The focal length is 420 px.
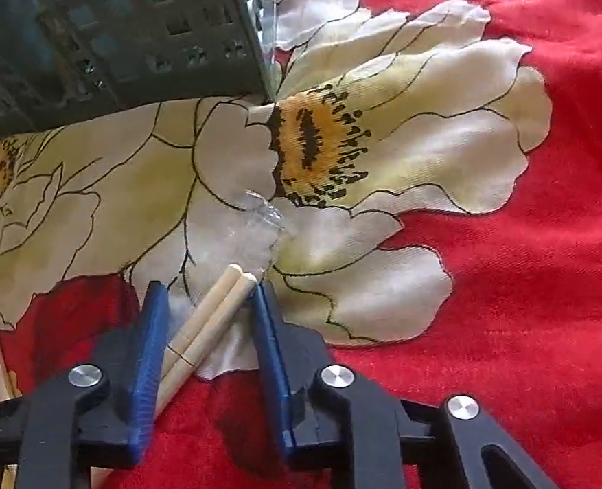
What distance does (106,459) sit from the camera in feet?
0.21

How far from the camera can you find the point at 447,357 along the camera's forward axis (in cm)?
10.1

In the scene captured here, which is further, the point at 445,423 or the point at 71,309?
the point at 71,309

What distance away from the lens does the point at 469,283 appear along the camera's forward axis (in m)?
0.11

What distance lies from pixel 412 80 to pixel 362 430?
103 mm

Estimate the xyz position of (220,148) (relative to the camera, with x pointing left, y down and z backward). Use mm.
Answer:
(26, -31, -133)

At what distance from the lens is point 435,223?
11.4cm

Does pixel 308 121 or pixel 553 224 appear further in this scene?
pixel 308 121

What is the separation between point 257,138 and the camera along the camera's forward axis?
0.431ft

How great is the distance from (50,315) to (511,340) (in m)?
0.14

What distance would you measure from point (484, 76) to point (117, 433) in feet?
0.45

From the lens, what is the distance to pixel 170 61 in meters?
0.13

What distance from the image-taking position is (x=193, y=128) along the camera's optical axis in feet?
0.44

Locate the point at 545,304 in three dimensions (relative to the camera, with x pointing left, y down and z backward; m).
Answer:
(-0.067, 0.018, -0.100)

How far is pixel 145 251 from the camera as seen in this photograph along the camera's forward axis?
12.7 cm

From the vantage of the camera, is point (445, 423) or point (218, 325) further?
point (218, 325)

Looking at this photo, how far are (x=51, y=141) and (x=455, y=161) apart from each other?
14.8 centimetres
